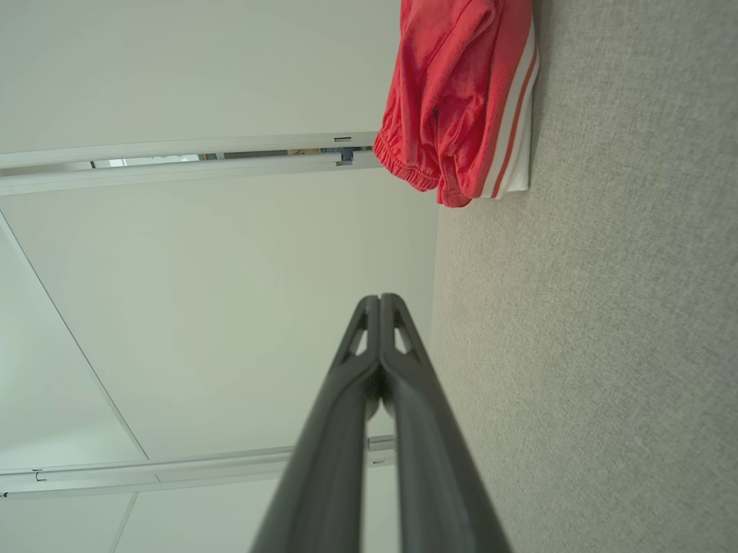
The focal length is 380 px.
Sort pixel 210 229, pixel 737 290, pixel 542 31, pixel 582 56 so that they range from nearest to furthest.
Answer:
pixel 737 290 < pixel 582 56 < pixel 542 31 < pixel 210 229

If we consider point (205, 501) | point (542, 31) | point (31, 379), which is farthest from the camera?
point (205, 501)

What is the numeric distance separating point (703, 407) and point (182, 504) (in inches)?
54.94

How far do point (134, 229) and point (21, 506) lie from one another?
1117 millimetres

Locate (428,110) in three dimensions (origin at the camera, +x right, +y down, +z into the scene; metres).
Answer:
(0.038, -0.107, 0.242)

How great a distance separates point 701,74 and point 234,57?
0.746m

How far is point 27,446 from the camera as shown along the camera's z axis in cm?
111.0

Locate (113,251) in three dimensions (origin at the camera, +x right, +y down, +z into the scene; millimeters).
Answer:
(-573, -56, 839)

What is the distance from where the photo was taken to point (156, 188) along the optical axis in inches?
30.95

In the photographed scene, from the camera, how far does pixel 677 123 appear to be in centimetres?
14.3

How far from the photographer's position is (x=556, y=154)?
8.51 inches

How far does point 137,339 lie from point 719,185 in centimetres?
111.7

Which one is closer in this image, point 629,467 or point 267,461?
point 629,467

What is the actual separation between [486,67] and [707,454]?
0.215 m

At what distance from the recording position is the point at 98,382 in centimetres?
101.9

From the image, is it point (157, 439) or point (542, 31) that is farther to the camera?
point (157, 439)

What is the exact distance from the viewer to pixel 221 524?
3.563 feet

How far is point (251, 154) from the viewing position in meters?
0.785

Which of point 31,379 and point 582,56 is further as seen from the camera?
point 31,379

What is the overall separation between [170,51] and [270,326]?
650 millimetres

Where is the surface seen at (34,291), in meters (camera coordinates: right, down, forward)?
(-0.779, 0.035, 0.859)

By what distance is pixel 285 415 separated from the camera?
1203 millimetres

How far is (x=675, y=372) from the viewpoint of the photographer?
0.515 ft
